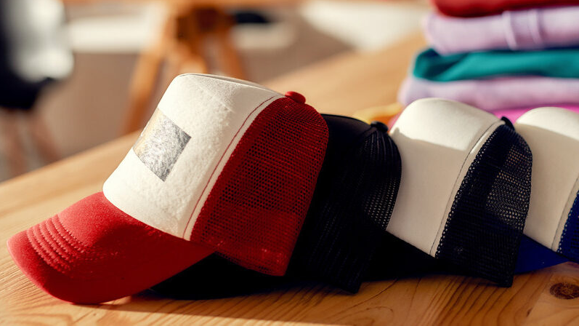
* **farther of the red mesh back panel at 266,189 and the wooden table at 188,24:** wooden table
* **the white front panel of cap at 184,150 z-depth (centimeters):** 73
